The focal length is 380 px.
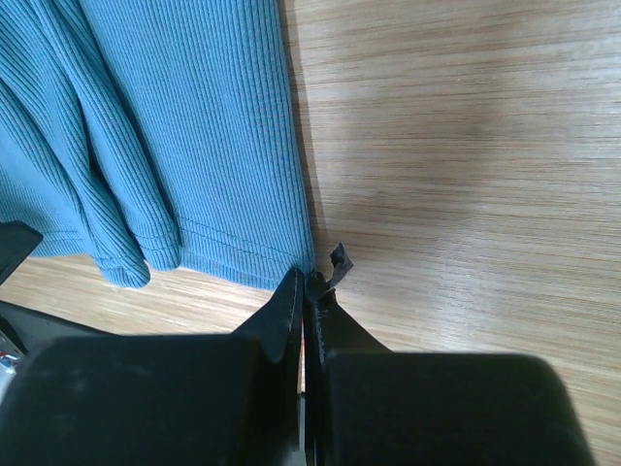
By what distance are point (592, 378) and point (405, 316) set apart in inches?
2.53

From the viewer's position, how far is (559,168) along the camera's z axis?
0.302ft

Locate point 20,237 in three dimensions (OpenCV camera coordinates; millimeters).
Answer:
(-135, 2, 175)

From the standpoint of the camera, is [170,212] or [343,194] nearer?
[343,194]

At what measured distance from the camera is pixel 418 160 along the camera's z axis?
10.6 centimetres

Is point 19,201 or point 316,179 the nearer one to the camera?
point 316,179

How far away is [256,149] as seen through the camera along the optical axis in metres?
0.118

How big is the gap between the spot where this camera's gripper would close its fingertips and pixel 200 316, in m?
0.091

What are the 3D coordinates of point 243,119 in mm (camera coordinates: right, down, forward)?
(-21, -34, 113)

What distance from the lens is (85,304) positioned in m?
0.270

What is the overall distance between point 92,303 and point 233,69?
227 millimetres

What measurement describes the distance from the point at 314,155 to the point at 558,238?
0.239 feet

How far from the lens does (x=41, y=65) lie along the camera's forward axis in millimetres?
132

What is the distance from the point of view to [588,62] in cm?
7.8

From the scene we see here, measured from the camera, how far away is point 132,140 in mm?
134

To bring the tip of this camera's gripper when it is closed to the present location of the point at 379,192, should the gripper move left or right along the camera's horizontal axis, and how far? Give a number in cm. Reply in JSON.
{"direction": "right", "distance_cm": 2.4}

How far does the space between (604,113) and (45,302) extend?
36.5 cm

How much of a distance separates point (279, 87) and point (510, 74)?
57 millimetres

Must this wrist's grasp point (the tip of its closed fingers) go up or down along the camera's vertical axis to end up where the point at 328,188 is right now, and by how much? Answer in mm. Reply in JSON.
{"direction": "up", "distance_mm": 32}

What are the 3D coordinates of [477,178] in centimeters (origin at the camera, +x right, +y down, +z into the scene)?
(4.5, -1.5, 10.2)

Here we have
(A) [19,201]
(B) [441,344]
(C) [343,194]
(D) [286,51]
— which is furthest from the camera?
(A) [19,201]

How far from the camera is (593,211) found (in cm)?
9.5

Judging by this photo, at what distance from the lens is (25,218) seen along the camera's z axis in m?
0.196

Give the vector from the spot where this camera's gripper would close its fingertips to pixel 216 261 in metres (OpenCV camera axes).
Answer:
(-0.036, -0.006, 0.007)

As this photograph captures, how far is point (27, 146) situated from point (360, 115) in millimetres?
140

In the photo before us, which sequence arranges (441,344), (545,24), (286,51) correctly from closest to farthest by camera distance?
(545,24), (286,51), (441,344)

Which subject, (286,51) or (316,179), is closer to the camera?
(286,51)
